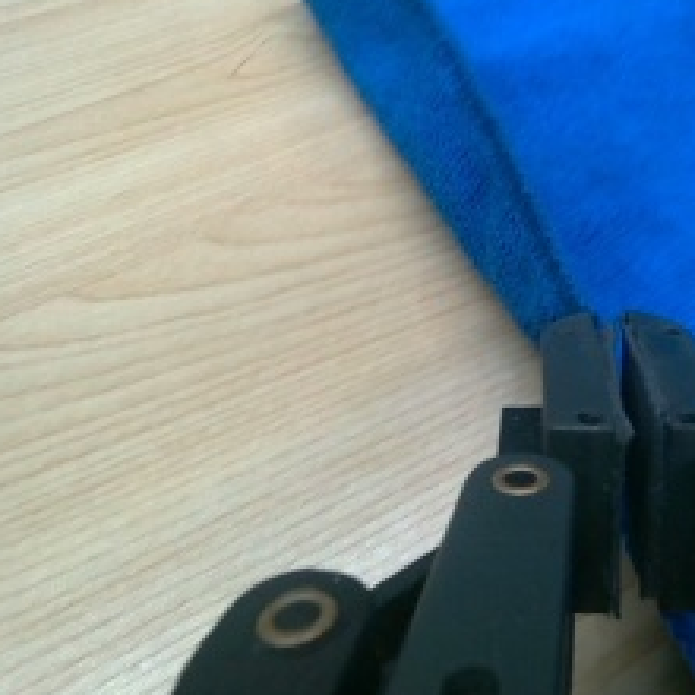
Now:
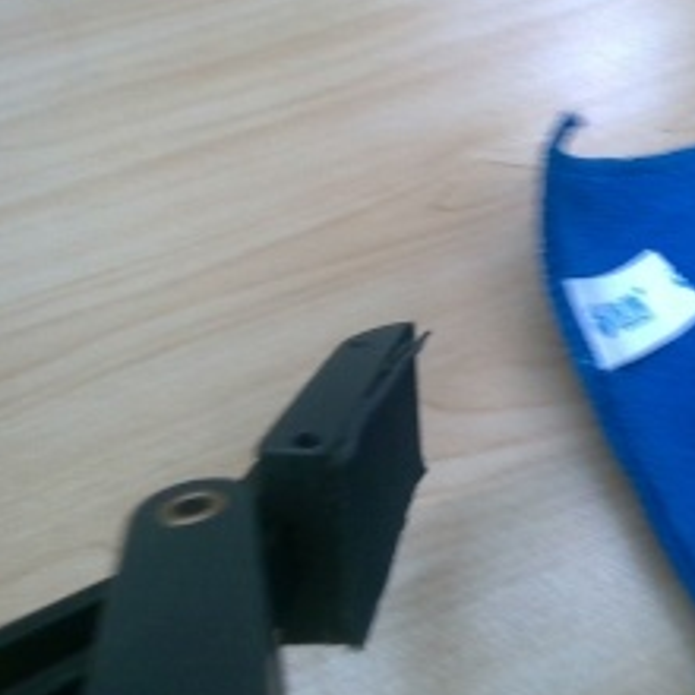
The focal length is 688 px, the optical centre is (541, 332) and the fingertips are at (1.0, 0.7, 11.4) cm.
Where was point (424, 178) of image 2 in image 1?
[225, 50]
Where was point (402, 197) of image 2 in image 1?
[201, 68]
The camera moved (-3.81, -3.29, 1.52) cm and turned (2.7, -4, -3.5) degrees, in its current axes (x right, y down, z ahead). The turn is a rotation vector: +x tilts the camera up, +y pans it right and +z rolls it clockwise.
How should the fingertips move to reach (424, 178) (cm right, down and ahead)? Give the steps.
In image 1: (225, 50)
Lens distortion: small
With the camera's turn undone = (225, 50) rotated by (-2.7, 4, 3.5) degrees = (302, 78)
Shift in x = 302 - 424 = -122 px
Pixels from centre = 302 - 541 = -239 px
Depth = (focal length * move right - pixels from centre * move ahead) / shift = (688 * (-3.81) - (-239) * 1.52) / (-122) = (-2621.28 - (-363.28)) / (-122) = -2258 / (-122) = 18.5 cm
Right of the camera = (x - centre x) * depth / focal length = (424 - 541) * 18.5 / 688 = -3.1 cm
Down from the camera = (y - centre y) * depth / focal length = (178 - 332) * 18.5 / 688 = -4.1 cm
Offset = (right, down, depth) - fingertips = (-3.1, -4.1, 18.5) - (1.0, 0.7, 11.4) = (-4.1, -4.8, 7.1) cm
Between the fingers? no
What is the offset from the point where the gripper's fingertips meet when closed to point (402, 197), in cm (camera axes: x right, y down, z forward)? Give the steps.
In image 1: (201, 68)
Lens distortion: small
With the camera's turn undone = (201, 68) rotated by (-2.7, 4, 3.5) degrees = (279, 94)
Shift in x = 279 - 402 = -123 px
Pixels from centre = 279 - 541 = -262 px
Depth = (focal length * move right - pixels from centre * move ahead) / shift = (688 * (-3.81) - (-262) * 1.52) / (-123) = (-2621.28 - (-398.24)) / (-123) = -2223.04 / (-123) = 18.1 cm
Right of the camera = (x - centre x) * depth / focal length = (402 - 541) * 18.1 / 688 = -3.7 cm
Down from the camera = (y - centre y) * depth / focal length = (197 - 332) * 18.1 / 688 = -3.6 cm
Offset = (right, down, depth) - fingertips = (-3.7, -3.6, 18.1) - (1.0, 0.7, 11.4) = (-4.7, -4.3, 6.7) cm
Between the fingers? no
